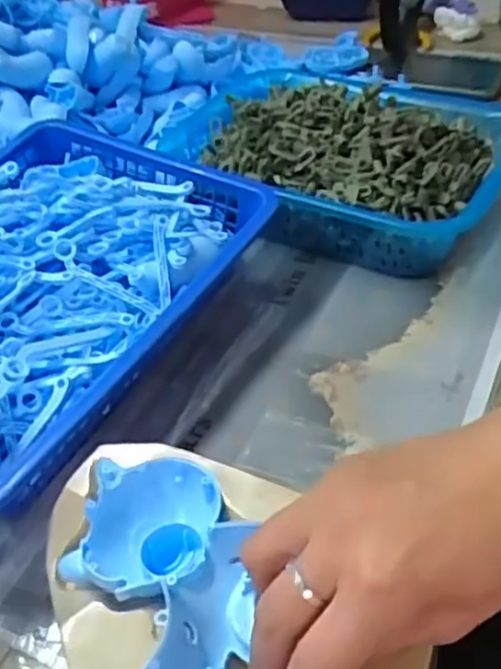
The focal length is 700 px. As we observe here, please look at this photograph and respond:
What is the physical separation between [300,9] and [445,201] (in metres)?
0.545

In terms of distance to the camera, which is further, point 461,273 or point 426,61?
point 426,61

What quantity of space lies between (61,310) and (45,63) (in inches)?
13.23

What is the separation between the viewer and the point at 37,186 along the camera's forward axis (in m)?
0.463

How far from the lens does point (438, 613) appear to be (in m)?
0.235

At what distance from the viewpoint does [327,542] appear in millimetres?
246

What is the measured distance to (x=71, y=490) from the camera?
13.43 inches

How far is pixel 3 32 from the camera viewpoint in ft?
2.067

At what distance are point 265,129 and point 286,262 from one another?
10.7 cm

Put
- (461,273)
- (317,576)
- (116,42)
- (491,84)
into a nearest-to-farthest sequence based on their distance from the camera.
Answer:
(317,576), (461,273), (116,42), (491,84)

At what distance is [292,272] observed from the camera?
531mm

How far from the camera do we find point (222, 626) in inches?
11.74

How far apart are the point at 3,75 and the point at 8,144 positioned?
106 mm

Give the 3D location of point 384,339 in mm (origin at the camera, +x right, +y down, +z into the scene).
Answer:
(89, 4, 471)

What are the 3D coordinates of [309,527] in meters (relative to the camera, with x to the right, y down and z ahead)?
(0.022, 0.072, 0.256)

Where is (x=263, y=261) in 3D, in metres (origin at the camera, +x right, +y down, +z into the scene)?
(0.010, -0.055, 0.550)

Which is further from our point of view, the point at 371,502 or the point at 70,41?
the point at 70,41

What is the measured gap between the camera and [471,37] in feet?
2.729

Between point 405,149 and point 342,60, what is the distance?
0.916 feet

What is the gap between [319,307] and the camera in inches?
19.64

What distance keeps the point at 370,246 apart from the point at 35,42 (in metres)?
0.370

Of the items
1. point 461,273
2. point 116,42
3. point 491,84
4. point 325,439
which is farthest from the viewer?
point 491,84

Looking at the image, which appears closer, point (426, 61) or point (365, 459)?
point (365, 459)
